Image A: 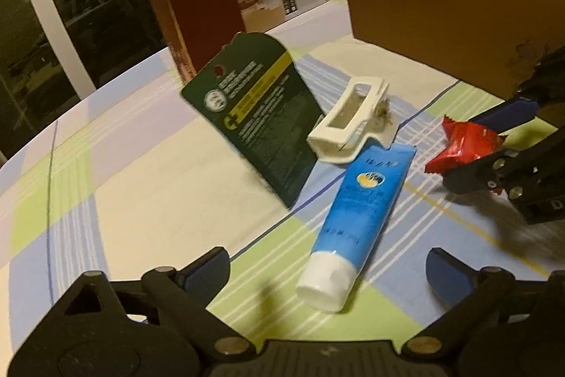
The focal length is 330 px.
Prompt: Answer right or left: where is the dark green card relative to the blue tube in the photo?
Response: left

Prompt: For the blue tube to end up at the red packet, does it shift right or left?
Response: right

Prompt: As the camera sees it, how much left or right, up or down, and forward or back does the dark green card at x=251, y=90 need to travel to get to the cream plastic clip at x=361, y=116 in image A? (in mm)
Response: right 75 millimetres; down 13 millimetres; forward 30 millimetres

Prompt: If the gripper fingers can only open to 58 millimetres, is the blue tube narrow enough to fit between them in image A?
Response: yes

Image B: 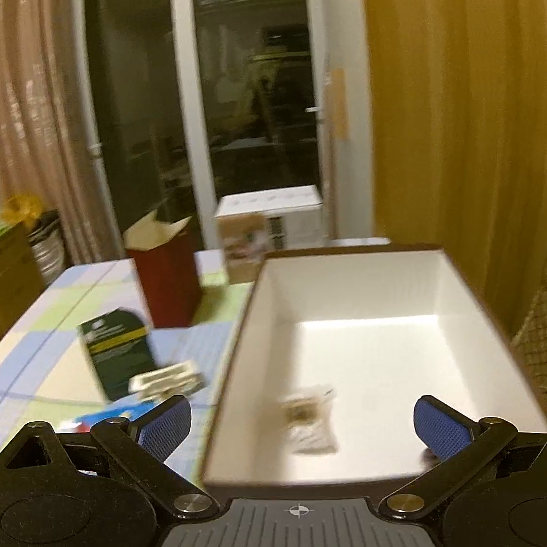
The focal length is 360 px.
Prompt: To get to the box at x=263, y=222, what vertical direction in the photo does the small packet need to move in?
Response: up

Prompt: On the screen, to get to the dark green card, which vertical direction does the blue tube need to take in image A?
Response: up

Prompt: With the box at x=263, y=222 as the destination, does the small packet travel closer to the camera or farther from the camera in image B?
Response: farther

